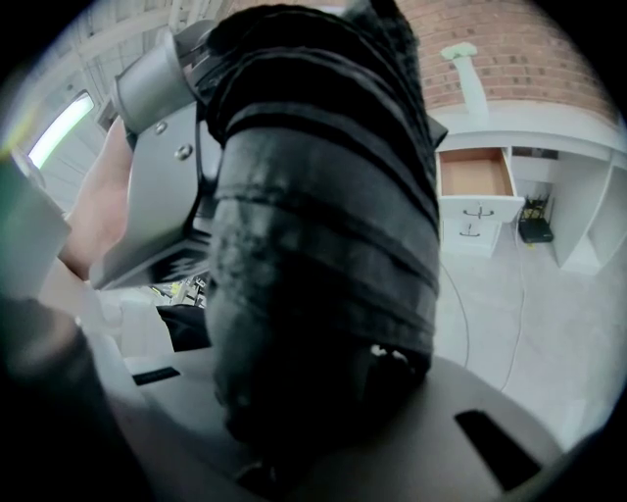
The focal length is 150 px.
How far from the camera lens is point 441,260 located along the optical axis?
0.789 m
